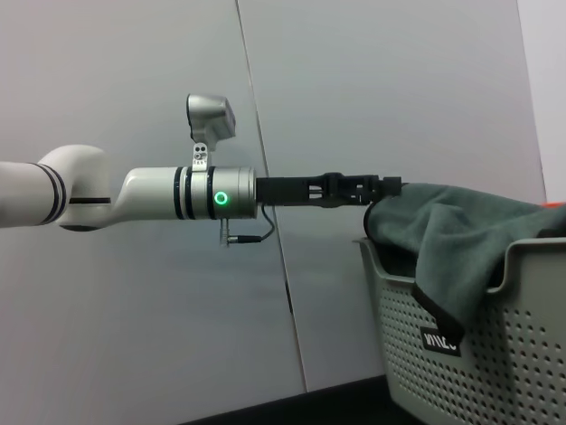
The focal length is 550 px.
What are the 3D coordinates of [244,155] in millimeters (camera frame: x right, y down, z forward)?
(-48, -72, 690)

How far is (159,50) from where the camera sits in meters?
0.67

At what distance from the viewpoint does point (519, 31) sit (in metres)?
0.78

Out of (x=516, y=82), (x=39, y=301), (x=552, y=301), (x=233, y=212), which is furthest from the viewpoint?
(x=516, y=82)

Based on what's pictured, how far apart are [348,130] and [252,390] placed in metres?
0.35

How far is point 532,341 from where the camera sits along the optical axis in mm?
391

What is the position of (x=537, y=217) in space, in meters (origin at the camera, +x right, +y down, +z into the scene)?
(0.196, 0.004, 0.423)

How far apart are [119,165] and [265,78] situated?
21.0 centimetres

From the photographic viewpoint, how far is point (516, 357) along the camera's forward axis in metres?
0.40

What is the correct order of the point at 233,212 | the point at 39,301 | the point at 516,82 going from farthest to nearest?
the point at 516,82 → the point at 39,301 → the point at 233,212

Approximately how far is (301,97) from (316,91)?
0.02 metres

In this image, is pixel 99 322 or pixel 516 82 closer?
pixel 99 322

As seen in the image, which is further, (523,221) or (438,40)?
(438,40)

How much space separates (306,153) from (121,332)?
0.32m

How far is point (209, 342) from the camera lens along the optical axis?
0.67 metres

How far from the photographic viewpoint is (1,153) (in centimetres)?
63.5

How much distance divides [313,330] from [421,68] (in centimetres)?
38.1

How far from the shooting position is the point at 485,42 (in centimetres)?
76.9

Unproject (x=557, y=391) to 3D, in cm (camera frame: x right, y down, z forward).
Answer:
(18.9, 12.3, 37.7)

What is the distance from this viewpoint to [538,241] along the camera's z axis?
35.9 cm

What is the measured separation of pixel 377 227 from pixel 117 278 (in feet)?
1.03

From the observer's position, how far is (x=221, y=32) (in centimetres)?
68.7

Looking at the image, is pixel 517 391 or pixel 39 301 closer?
pixel 517 391
